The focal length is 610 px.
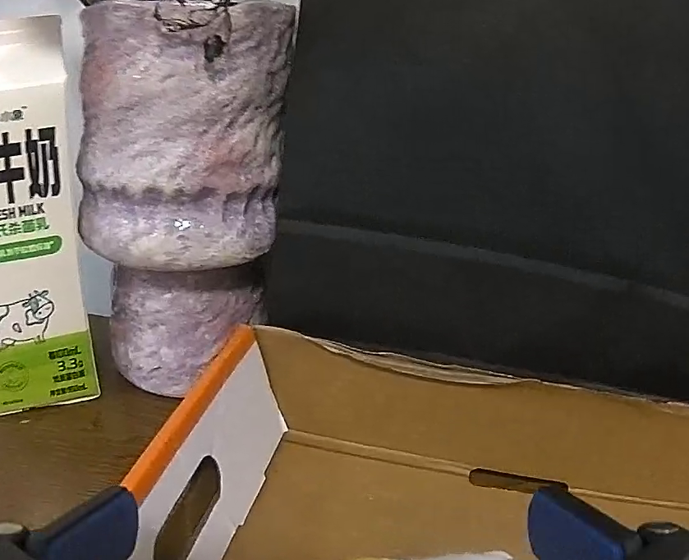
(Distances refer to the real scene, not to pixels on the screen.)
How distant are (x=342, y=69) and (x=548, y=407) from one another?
204 millimetres

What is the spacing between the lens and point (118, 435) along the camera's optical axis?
338 millimetres

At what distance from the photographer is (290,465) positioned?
0.327m

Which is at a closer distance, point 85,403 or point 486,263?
point 486,263

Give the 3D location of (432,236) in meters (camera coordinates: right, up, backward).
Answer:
(0.045, 0.023, -0.313)

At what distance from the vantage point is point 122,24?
0.280 m

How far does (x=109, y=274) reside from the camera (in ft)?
1.355

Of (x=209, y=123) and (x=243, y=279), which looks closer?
(x=209, y=123)

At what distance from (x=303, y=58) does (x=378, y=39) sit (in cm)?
3.8

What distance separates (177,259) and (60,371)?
0.111 metres

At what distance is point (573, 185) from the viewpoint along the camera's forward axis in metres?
0.289

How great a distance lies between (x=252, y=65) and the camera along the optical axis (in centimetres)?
30.5

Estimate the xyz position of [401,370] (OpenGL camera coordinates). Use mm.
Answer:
(30, -47, -318)

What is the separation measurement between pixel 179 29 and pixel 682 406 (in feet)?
1.071

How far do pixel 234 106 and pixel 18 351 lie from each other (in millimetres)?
191

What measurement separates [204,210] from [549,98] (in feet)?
0.611

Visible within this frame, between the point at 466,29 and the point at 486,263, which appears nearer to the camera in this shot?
the point at 466,29

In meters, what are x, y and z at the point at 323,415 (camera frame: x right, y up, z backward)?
(-0.012, -0.076, -0.340)

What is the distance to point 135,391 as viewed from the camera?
1.252 ft

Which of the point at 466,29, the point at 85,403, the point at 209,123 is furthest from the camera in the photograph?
the point at 85,403

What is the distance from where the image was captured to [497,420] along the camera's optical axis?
1.043 ft

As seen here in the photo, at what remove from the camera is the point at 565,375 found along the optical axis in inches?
12.65

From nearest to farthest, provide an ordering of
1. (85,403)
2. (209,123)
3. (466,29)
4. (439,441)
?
(466,29), (209,123), (439,441), (85,403)
